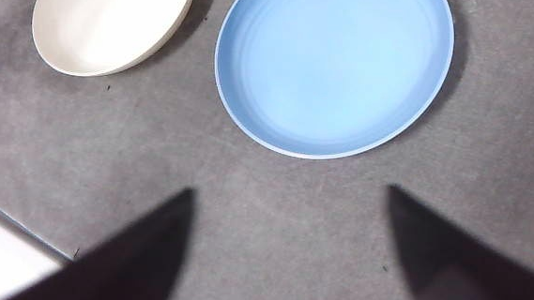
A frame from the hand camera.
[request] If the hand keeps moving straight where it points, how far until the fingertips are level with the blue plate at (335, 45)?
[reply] 10.1 inches
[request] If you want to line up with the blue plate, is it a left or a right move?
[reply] Right
